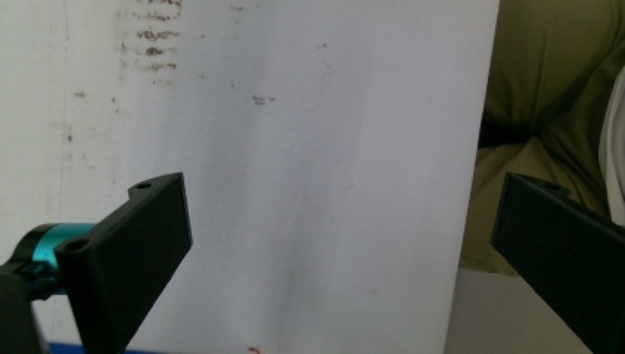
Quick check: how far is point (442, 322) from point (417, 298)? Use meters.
0.028 m.
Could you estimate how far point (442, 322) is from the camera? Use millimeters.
245 mm.
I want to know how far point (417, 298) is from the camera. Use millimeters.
243 mm.
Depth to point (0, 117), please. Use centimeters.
22.5 cm.
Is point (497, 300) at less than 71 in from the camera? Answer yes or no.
Yes.
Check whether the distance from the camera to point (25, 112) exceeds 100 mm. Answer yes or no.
Yes.
